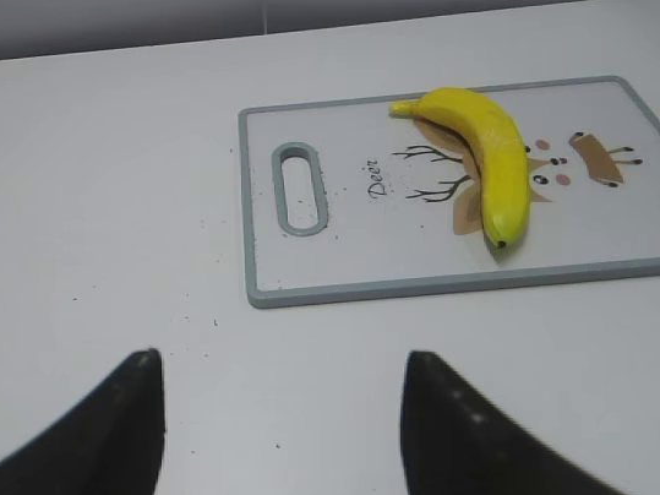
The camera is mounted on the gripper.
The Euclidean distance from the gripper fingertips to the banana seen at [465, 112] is 0.43 m.
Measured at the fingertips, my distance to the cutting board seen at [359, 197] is 0.37 m.
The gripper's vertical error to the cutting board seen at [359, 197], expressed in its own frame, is 0.07 m down.
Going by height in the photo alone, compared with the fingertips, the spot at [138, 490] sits lower.
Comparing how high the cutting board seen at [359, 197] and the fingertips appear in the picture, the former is higher.
